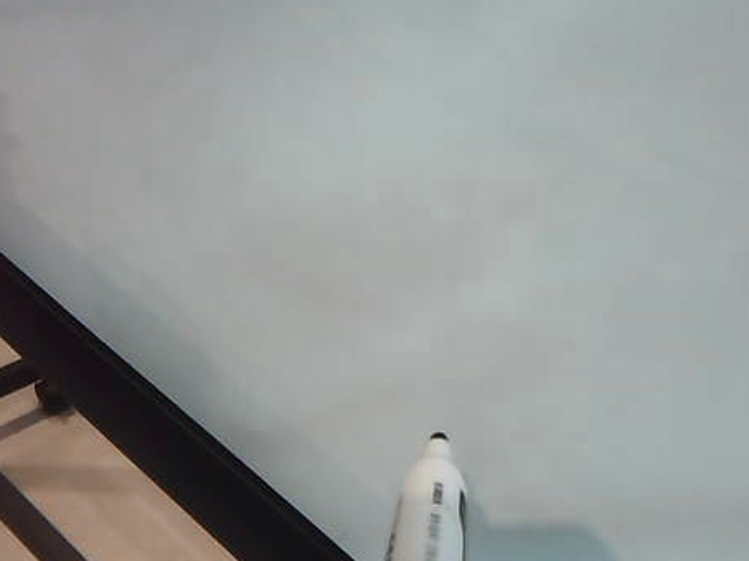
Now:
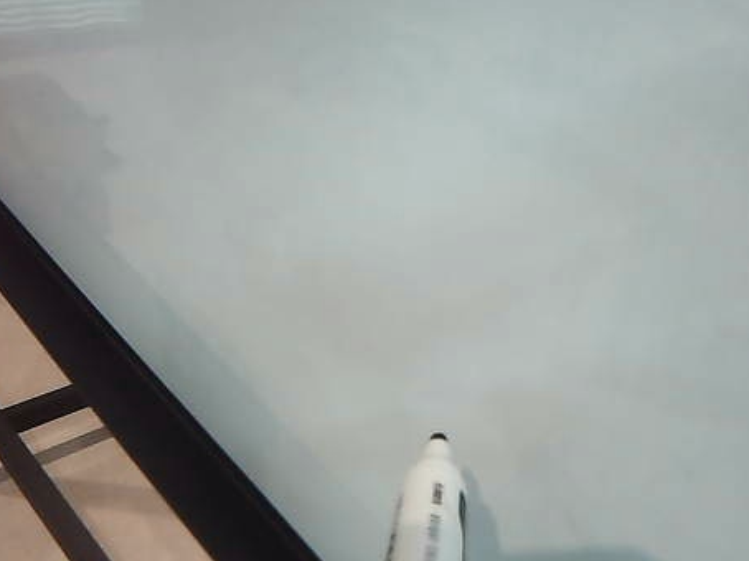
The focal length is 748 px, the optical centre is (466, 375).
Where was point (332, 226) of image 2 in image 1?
[251, 164]
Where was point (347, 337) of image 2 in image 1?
[274, 266]
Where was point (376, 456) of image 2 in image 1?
[311, 375]
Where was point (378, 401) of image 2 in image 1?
[308, 323]
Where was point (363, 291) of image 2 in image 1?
[285, 221]
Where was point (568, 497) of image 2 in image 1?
[477, 383]
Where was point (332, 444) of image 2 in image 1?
[269, 371]
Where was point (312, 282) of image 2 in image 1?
[237, 219]
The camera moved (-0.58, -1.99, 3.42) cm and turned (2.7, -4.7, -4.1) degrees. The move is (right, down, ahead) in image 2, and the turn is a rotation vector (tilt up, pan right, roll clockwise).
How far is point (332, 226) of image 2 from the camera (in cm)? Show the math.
Match in image 1: (251, 164)
Lens distortion: small
Without the rotation = (251, 164) rotated by (-2.7, 4.7, 4.1) degrees = (332, 193)
Disparity in y = 193 - 226 = -33 px
Pixels from centre = 193 - 375 = -182 px
Depth = (focal length * move down - pixels from centre * move ahead) / disparity = (748 * (-1.99) - (-182) * 3.42) / (-33) = (-1488.52 - (-622.44)) / (-33) = -866.08 / (-33) = 26.2 cm
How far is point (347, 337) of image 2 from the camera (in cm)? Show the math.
Match in image 1: (274, 266)
Lens distortion: small
Without the rotation = (274, 266) rotated by (-2.7, 4.7, 4.1) degrees = (346, 292)
Disparity in y = 292 - 337 = -45 px
Pixels from centre = 292 - 375 = -83 px
Depth = (focal length * move down - pixels from centre * move ahead) / disparity = (748 * (-1.99) - (-83) * 3.42) / (-45) = (-1488.52 - (-283.86)) / (-45) = -1204.66 / (-45) = 26.8 cm
